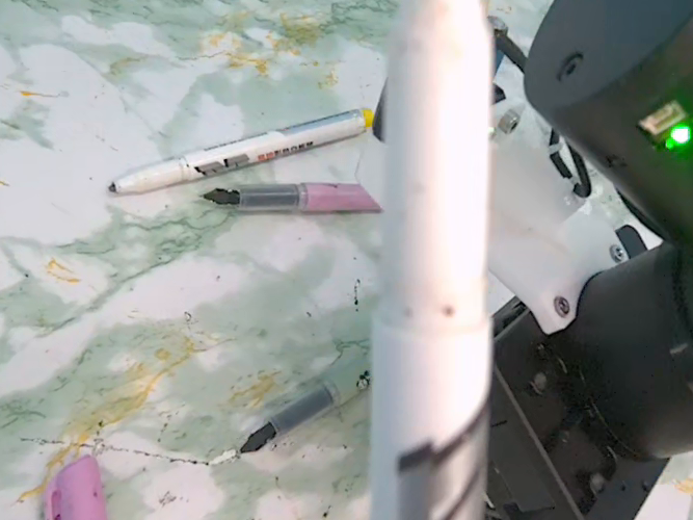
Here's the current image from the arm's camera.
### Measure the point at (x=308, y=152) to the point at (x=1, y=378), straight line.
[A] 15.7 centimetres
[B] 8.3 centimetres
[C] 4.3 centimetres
A

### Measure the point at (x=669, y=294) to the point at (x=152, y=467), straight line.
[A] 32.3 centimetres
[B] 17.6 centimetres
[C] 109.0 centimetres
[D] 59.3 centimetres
B

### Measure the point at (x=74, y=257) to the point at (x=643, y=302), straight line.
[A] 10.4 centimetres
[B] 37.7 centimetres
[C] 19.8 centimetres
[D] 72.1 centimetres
C

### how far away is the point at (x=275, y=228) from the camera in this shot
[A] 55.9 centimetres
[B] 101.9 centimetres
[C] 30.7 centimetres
C

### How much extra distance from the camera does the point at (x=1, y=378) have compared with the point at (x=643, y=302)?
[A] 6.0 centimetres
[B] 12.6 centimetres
A

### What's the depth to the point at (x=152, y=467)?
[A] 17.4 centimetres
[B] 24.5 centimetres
B

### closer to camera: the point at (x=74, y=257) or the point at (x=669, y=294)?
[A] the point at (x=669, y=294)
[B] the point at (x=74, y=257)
A

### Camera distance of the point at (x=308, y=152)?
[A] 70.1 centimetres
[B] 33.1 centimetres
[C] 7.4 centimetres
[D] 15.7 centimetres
B

